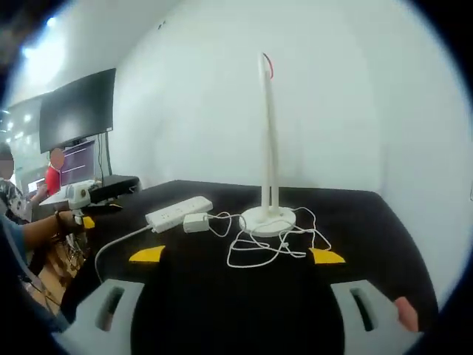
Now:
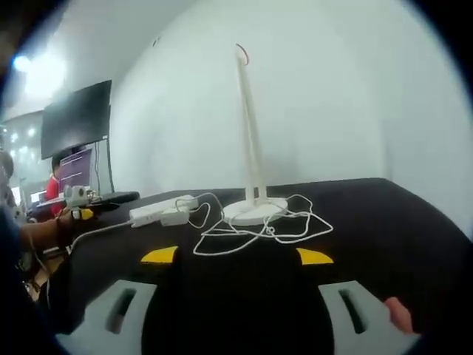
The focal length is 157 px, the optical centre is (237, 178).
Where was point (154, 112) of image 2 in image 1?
[157, 99]
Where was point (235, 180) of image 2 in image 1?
[240, 176]
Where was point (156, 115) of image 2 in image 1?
[160, 103]
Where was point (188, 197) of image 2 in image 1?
[203, 199]
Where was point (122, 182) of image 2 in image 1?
[121, 168]
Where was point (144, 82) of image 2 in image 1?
[147, 66]
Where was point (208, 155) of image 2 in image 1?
[215, 150]
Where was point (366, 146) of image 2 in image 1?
[366, 162]
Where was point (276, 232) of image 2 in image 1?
[290, 247]
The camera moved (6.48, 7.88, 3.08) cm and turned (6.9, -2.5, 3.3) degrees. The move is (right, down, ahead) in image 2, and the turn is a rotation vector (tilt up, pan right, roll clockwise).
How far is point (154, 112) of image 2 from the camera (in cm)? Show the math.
Match in image 1: (157, 99)
Lens distortion: too large to triangulate
Depth ≈ 104.4 cm
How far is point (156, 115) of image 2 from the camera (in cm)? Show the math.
Match in image 1: (160, 103)
Lens distortion: too large to triangulate
Depth ≈ 103.1 cm
